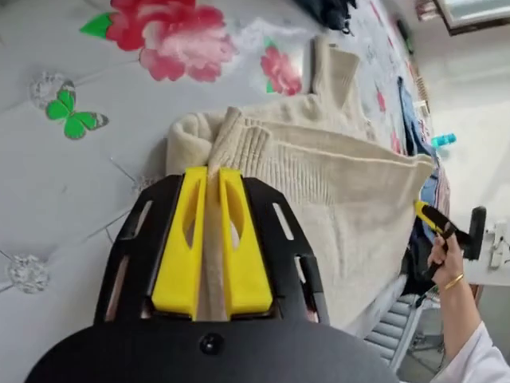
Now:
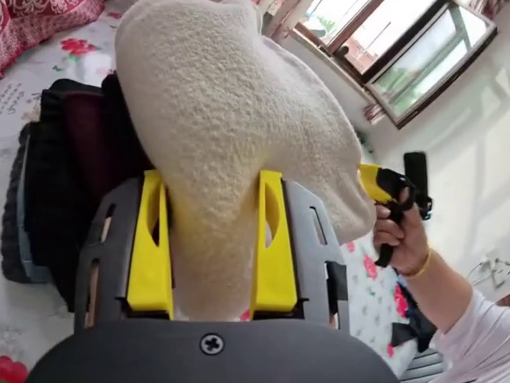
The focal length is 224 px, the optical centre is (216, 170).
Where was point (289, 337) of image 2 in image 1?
on the gripper
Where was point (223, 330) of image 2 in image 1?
on the gripper
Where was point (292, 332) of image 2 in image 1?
on the gripper
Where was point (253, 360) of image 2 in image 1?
on the gripper
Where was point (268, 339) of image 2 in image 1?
on the gripper
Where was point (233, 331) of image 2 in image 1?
on the gripper
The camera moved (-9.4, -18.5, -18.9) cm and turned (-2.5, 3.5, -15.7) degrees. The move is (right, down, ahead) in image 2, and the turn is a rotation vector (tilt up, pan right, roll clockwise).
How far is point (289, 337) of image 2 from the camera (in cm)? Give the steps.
Match in image 1: it moves with the camera, so can't triangulate
Estimated depth ≈ 4.7 cm
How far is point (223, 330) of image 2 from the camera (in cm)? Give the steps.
Match in image 1: it moves with the camera, so can't triangulate
Estimated depth ≈ 5.0 cm
